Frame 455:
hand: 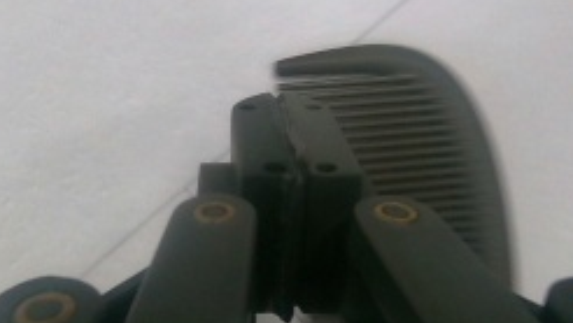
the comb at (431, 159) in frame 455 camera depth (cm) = 12
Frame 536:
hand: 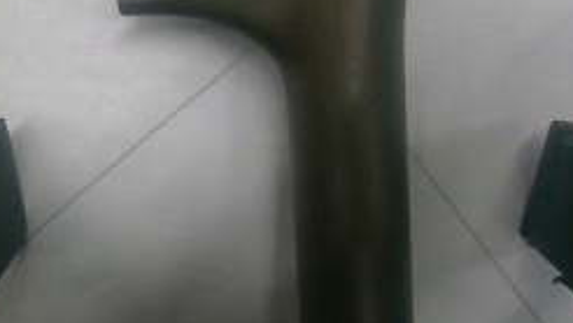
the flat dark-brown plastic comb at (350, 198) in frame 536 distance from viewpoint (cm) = 8
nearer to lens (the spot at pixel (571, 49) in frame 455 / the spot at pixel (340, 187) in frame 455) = spot at pixel (340, 187) in frame 455
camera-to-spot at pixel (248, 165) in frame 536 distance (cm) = 9
